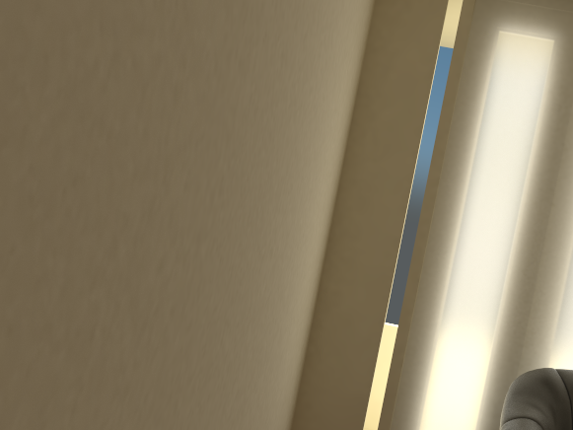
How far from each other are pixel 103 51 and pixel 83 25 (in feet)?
0.24

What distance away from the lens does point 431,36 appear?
13.9 feet

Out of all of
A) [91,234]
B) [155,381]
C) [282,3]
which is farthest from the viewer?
[282,3]

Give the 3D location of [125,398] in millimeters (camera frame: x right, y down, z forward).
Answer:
(-270, 310, 1483)

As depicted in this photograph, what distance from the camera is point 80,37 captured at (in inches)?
40.8

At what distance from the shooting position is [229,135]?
1.85 metres

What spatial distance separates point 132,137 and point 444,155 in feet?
10.3

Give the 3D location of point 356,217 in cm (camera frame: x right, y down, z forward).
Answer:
(35, 1, 430)

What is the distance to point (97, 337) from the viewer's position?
4.22 ft

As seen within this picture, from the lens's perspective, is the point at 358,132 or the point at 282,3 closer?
the point at 282,3

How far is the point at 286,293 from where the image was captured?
3190mm

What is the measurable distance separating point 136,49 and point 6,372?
471 mm

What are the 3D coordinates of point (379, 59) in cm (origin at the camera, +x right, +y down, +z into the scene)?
(46, -76, 429)

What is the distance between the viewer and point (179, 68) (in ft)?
4.69

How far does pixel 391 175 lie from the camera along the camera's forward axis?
14.0ft

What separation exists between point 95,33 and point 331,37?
6.79 ft

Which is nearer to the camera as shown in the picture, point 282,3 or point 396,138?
point 282,3

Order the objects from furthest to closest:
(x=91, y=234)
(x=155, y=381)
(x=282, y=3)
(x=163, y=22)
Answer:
(x=282, y=3) → (x=155, y=381) → (x=163, y=22) → (x=91, y=234)

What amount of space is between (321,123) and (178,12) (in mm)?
1879

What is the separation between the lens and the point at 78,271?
3.83 feet

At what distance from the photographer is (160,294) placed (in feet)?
5.14

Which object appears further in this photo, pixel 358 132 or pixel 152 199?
pixel 358 132

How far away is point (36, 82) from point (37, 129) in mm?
54
